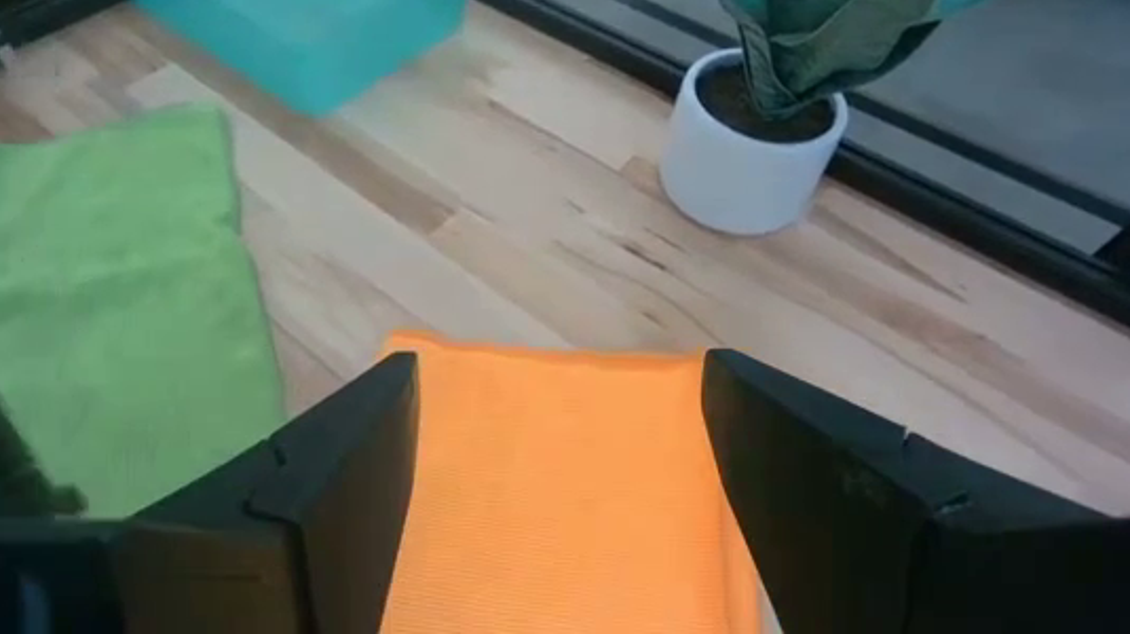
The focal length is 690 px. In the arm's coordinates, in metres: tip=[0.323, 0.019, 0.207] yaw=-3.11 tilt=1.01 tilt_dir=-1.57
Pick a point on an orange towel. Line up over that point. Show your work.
Orange towel: pixel (556, 506)
Going straight down, the gripper lands at: (495, 623)
Gap right in the image ≈ 0.029 m
Gap up in the image ≈ 0.051 m
Image right, in the arm's axes = (cos(yaw), sin(yaw)) = (cos(-3.11), sin(-3.11)) = (-1.000, -0.032)
Image up, in the arm's axes = (-sin(yaw), cos(yaw)) = (0.032, -1.000)
Move = gap right * image right + gap up * image up = 0.029 * (-1.000, -0.032) + 0.051 * (0.032, -1.000) = (-0.027, -0.052) m
Target = tip + move = (0.323, 0.019) + (-0.027, -0.052) = (0.296, -0.033) m
Length of the move = sqrt((-0.027)^2 + (-0.052)^2) = 0.059 m
Lined up before moving (within 0.02 m)? 0.059 >= 0.02, so no
